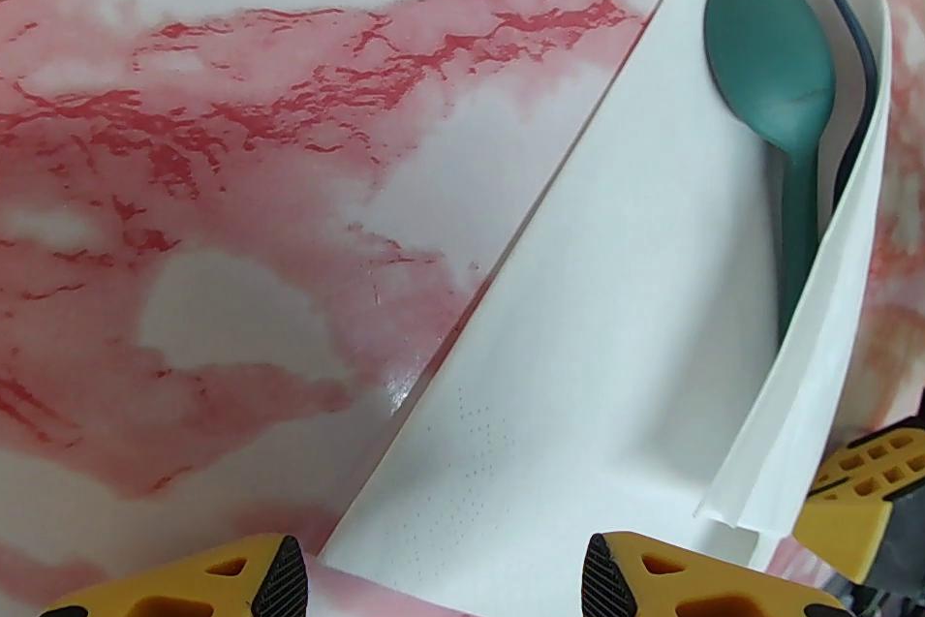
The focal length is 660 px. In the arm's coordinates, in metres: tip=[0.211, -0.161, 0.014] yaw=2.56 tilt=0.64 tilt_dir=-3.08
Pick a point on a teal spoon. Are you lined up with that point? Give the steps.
Teal spoon: pixel (770, 57)
Where the gripper would land if lowered straight down: (368, 508)
Offset right in the picture ≈ 0.094 m
Offset up in the picture ≈ 0.083 m
Picture right, in the arm's axes = (cos(yaw), sin(yaw)) = (cos(2.56), sin(2.56)) = (-0.836, 0.549)
Picture up, in the arm's axes = (-sin(yaw), cos(yaw)) = (-0.549, -0.836)
Move = offset right × picture right + offset up × picture up = 0.094 × (-0.836, 0.549) + 0.083 × (-0.549, -0.836) = (-0.124, -0.018) m
New position = tip + move = (0.211, -0.161) + (-0.124, -0.018) = (0.087, -0.179) m
Distance to move = √((-0.124)² + (-0.018)²) = 0.125 m
Lined up (within 0.02 m)? 0.125 ≥ 0.02, so no
